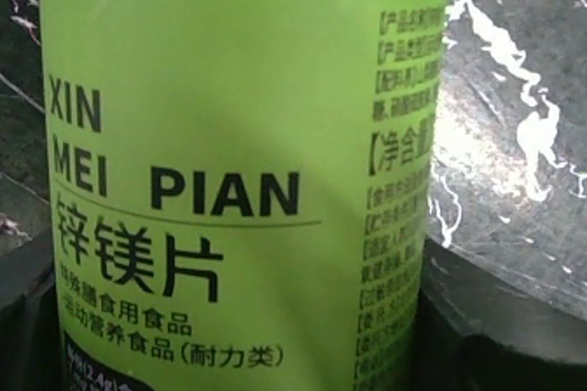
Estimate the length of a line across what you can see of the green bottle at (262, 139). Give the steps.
Actual size ≈ 4.4 cm
Endpoints: (48, 139), (430, 139)
Size in the image = 430 − 48 = 382 px
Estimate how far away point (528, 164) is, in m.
0.158
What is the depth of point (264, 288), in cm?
6.9
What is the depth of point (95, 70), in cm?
6.8
